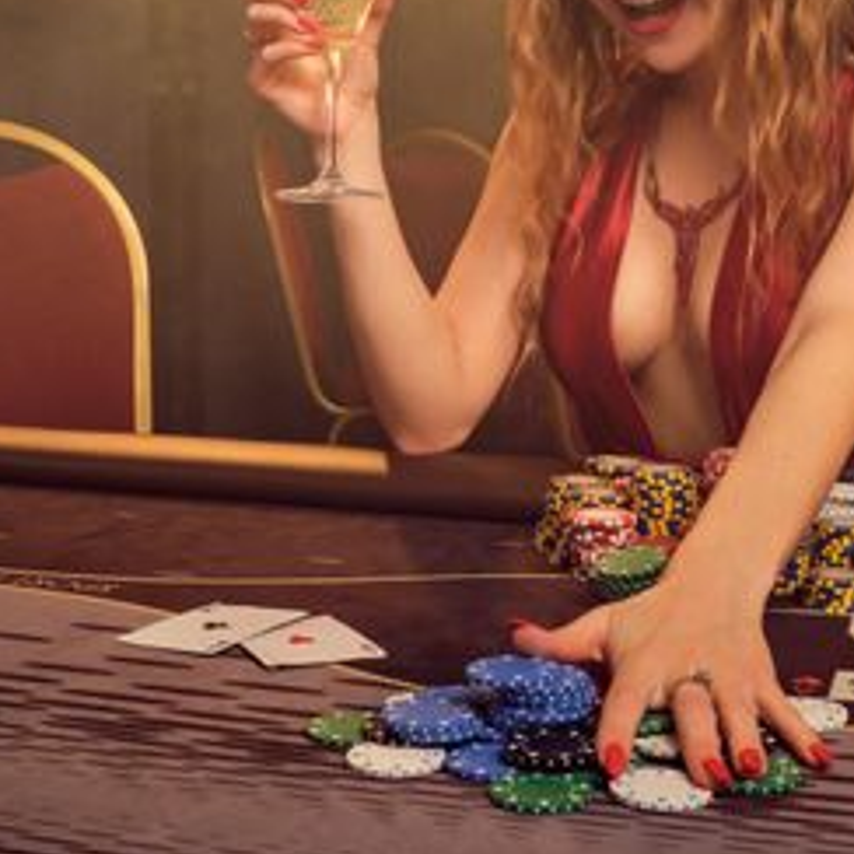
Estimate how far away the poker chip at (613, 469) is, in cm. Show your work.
Edges: (583, 465), (641, 465)
Physical size ≈ 4.4 cm
Size in pixels = 641 - 583 = 58 px
Focal length ≈ 1830 px
Depth = focal length · physical size / size in pixels = 1830 · 4.4 / 58 = 138.8 cm
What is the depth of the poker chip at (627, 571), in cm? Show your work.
Edges: (586, 578), (668, 563)
Physical size ≈ 5.5 cm
Size in pixels = √((668 - 586)² + (578 - 563)²) = 83 px
Depth = focal length · physical size / size in pixels = 1830 · 5.5 / 83 = 121.3 cm
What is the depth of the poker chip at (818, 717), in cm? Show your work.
Edges: (794, 708), (848, 712)
Physical size ≈ 3.0 cm
Size in pixels = √((848 - 794)² + (712 - 708)²) = 54 px
Depth = focal length · physical size / size in pixels = 1830 · 3.0 / 54 = 101.7 cm
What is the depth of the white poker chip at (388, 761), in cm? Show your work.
Edges: (343, 756), (443, 766)
Physical size ≈ 5.0 cm
Size in pixels = √((443 - 343)² + (766 - 756)²) = 100 px
Depth = focal length · physical size / size in pixels = 1830 · 5.0 / 100 = 91.5 cm
